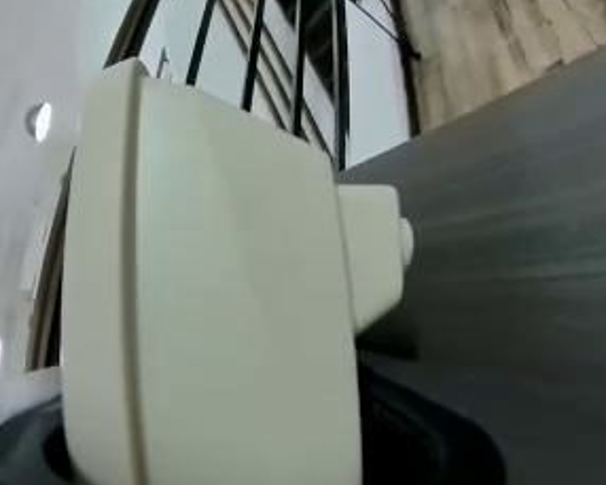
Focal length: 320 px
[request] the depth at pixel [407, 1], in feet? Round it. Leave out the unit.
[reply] 4
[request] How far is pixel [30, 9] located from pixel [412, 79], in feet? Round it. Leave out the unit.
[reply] 15
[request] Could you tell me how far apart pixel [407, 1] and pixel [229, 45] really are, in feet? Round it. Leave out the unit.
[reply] 7
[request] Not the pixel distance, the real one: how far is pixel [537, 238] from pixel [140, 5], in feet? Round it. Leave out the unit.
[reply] 4
